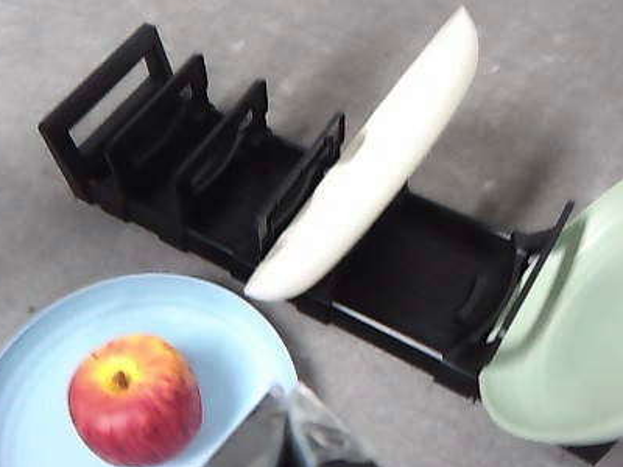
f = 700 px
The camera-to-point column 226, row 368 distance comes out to 17.3 inches.
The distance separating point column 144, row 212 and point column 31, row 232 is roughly 3.5 inches.
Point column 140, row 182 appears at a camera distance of 19.8 inches.
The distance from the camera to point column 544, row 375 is 15.5 inches.
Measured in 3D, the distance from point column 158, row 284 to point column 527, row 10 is 15.5 inches.
